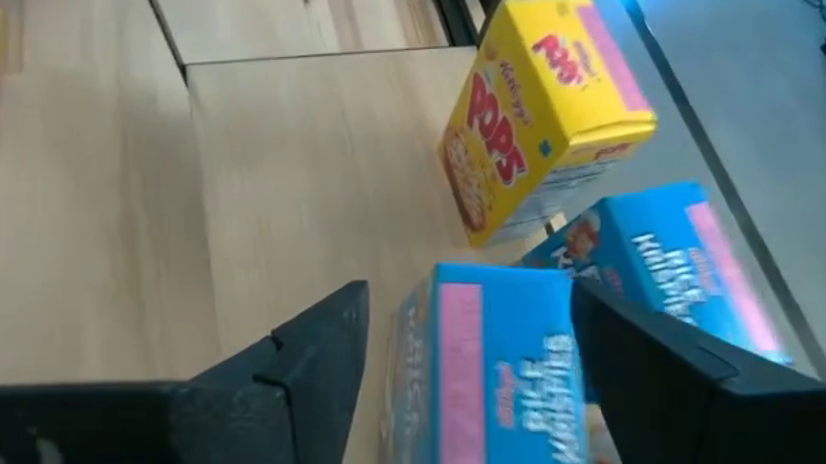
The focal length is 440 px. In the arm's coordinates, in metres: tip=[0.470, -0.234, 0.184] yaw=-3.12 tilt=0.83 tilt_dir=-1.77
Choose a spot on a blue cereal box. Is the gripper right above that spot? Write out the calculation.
Blue cereal box: at (502, 369)
Going straight down, the gripper lands at: (458, 312)
Error right in the image ≈ 0.012 m
Error up in the image ≈ -0.015 m
Image right, in the arm's axes = (cos(yaw), sin(yaw)) = (cos(-3.12), sin(-3.12)) = (-1.000, -0.022)
Image up, in the arm's axes = (-sin(yaw), cos(yaw)) = (0.022, -1.000)
Move = error right * image right + error up * image up = 0.012 * (-1.000, -0.022) + (-0.015) * (0.022, -1.000) = (-0.012, 0.015) m
Target = tip + move = (0.470, -0.234) + (-0.012, 0.015) = (0.458, -0.219) m
Length of the move = sqrt((-0.012)^2 + 0.015^2) = 0.019 m
Lined up (within 0.02 m)? 0.019 < 0.02, so yes
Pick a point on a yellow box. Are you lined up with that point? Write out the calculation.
Yellow box: at (544, 105)
Going straight down, the gripper lands at: (458, 312)
Error right in the image ≈ 0.037 m
Error up in the image ≈ 0.082 m
Image right, in the arm's axes = (cos(yaw), sin(yaw)) = (cos(-3.12), sin(-3.12)) = (-1.000, -0.022)
Image up, in the arm's axes = (-sin(yaw), cos(yaw)) = (0.022, -1.000)
Move = error right * image right + error up * image up = 0.037 * (-1.000, -0.022) + 0.082 * (0.022, -1.000) = (-0.035, -0.083) m
Target = tip + move = (0.470, -0.234) + (-0.035, -0.083) = (0.435, -0.317) m
Length of the move = sqrt((-0.035)^2 + (-0.083)^2) = 0.090 m
Lined up (within 0.02 m)? 0.090 >= 0.02, so no
